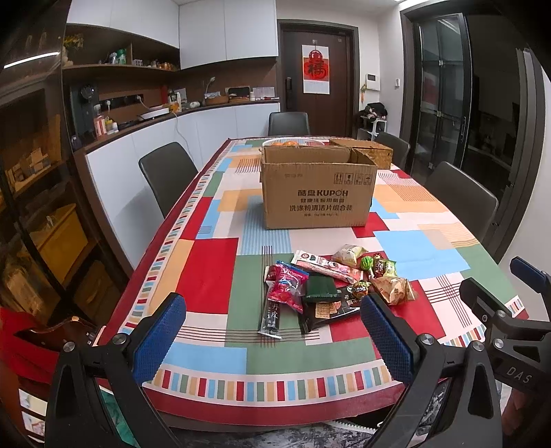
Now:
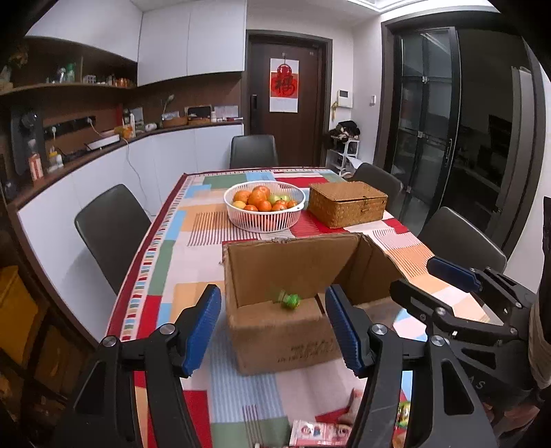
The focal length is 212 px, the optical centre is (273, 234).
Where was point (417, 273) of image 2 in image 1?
[412, 200]
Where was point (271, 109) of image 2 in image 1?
[305, 91]
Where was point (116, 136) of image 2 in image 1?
[166, 109]
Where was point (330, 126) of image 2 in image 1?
[360, 107]
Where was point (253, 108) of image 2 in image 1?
[288, 89]
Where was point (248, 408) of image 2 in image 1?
[266, 247]
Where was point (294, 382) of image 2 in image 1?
[302, 235]
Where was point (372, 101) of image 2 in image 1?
[396, 84]
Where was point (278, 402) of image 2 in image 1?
[288, 244]
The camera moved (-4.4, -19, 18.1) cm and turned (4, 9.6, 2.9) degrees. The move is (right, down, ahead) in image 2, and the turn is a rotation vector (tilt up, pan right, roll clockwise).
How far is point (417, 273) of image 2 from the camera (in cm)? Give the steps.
In image 1: (412, 200)
Lens distortion: too large to triangulate
Depth ≈ 45.6 cm
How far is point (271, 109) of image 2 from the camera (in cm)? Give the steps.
In image 1: (305, 91)
Lens distortion: too large to triangulate
Depth ≈ 209.4 cm
